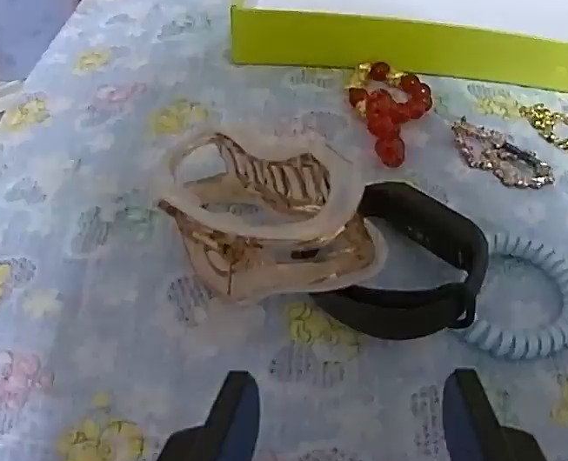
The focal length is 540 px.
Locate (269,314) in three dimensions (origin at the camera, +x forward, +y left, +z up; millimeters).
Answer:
(180, 5, -28)

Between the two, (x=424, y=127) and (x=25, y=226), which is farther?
(x=424, y=127)

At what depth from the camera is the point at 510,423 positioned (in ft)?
0.49

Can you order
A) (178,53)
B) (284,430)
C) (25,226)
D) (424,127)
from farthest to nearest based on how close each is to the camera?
(178,53) > (424,127) > (25,226) > (284,430)

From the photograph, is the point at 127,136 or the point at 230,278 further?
the point at 127,136

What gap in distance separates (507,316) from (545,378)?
0.088 ft

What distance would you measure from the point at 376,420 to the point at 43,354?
115 mm

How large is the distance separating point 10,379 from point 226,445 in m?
0.11

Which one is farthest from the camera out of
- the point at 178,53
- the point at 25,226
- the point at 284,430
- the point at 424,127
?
the point at 178,53

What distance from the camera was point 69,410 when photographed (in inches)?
6.20

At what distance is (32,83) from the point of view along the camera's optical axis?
0.917ft

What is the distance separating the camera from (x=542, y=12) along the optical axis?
0.33 meters

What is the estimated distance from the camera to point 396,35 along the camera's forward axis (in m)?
0.25

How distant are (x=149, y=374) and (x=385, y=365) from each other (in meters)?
0.08

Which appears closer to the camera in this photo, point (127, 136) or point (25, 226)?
point (25, 226)

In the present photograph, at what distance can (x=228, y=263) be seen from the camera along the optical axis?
0.551 ft

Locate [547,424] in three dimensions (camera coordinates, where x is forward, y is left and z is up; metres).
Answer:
(0.148, -0.083, -0.062)

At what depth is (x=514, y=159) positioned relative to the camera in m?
0.23

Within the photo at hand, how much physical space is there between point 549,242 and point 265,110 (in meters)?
0.14

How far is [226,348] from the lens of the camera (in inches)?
6.76

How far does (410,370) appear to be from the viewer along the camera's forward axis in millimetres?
164

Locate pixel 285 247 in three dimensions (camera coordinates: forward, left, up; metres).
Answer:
(0.149, 0.000, -0.005)

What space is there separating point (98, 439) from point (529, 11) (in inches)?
14.23
